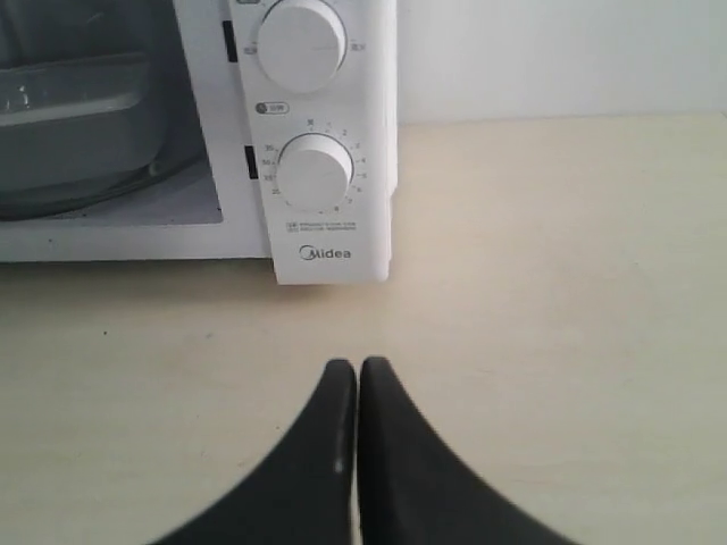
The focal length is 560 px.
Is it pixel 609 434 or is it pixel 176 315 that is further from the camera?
pixel 176 315

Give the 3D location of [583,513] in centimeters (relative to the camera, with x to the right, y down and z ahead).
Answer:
(10.7, 12.8, 27.2)

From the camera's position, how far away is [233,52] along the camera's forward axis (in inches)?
12.35

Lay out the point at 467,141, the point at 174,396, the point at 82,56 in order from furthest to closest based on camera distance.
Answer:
the point at 467,141 → the point at 82,56 → the point at 174,396

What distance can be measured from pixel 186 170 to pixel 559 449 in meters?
0.346

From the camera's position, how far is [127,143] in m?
0.439

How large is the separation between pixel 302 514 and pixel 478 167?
1.786ft

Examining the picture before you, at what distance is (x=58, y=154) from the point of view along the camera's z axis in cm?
43.0

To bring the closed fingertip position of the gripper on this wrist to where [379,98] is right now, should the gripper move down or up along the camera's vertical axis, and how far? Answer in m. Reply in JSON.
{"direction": "up", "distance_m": 0.117}

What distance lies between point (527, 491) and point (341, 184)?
193 millimetres

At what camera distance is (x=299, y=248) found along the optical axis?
0.381 m

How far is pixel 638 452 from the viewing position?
0.976 feet

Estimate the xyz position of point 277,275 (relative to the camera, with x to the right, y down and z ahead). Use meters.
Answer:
(-0.060, 0.019, 0.398)

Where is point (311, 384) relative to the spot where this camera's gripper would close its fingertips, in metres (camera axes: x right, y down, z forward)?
(-0.031, 0.054, 0.231)

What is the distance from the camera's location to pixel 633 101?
644 mm

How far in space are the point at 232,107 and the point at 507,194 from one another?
0.957ft

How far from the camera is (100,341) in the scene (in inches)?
15.66

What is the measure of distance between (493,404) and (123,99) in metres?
0.341

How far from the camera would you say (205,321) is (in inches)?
15.99

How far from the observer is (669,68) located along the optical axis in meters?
0.619

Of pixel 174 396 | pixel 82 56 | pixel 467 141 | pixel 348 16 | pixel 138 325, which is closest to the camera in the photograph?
pixel 348 16

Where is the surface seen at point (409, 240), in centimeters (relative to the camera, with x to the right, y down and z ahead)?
(4.1, -0.7, 47.8)

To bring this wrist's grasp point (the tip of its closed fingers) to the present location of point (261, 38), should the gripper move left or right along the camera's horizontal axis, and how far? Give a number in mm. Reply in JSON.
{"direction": "left", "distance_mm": 50}

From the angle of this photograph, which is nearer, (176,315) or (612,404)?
(612,404)

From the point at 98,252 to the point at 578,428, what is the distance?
0.360m

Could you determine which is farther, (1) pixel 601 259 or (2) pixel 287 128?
(1) pixel 601 259

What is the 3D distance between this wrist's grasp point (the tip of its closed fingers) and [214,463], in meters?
0.223
